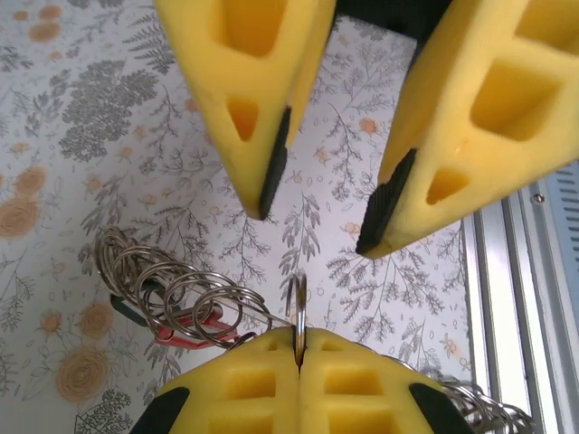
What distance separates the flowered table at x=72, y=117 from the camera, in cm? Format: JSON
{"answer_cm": 39.9}
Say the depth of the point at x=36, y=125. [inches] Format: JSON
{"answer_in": 15.5}
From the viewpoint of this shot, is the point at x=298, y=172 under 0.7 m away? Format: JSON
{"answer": true}
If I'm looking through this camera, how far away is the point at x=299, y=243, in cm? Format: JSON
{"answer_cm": 33.0}
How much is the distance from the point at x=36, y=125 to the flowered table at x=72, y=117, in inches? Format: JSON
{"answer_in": 1.6}
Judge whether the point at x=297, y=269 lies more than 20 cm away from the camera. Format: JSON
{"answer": true}
